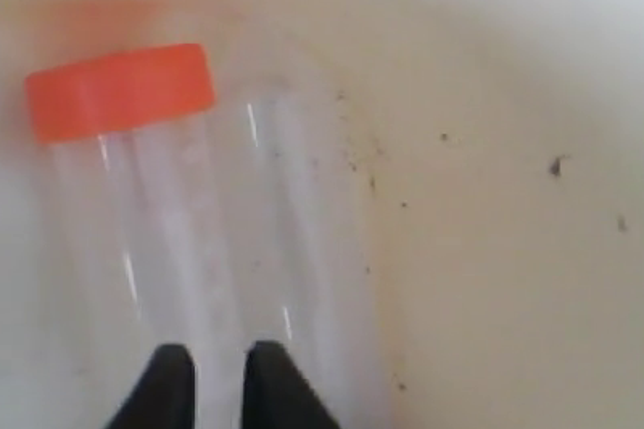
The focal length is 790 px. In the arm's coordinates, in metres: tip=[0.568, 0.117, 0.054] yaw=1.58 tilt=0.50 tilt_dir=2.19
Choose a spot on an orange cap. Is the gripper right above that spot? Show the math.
Orange cap: pixel (124, 91)
Where the gripper would land: (120, 323)
Error right in the picture ≈ -0.009 m
Error up in the picture ≈ 0.047 m
Picture right, in the arm's axes = (cos(yaw), sin(yaw)) = (cos(1.58), sin(1.58)) = (-0.009, 1.000)
Picture up, in the arm's axes = (-sin(yaw), cos(yaw)) = (-1.000, -0.009)
Move = error right × picture right + error up × picture up = -0.009 × (-0.009, 1.000) + 0.047 × (-1.000, -0.009) = (-0.047, -0.009) m
Goal = tip + move = (0.568, 0.117) + (-0.047, -0.009) = (0.521, 0.108) m
Length of the move = √((-0.047)² + (-0.009)²) = 0.048 m
Lined up (within 0.02 m)? 0.048 ≥ 0.02, so no
